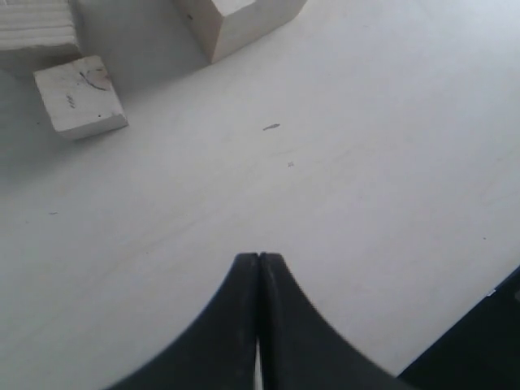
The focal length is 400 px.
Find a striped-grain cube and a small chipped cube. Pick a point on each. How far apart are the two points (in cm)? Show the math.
Striped-grain cube: pixel (36, 33), depth ≈ 23.2 cm
Small chipped cube: pixel (80, 95), depth ≈ 24.4 cm
Gap across the image ≈ 3.8 cm
Depth gap = 24.4 - 23.2 = 1.2 cm
Distance = √(gap across the image² + depth gap²) = √(3.8² + 1.2²) = 4.0 cm
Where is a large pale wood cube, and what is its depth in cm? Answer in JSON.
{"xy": [244, 19], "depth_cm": 24.8}
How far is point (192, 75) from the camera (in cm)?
29.7
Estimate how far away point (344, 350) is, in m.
0.07
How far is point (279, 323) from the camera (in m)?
0.08
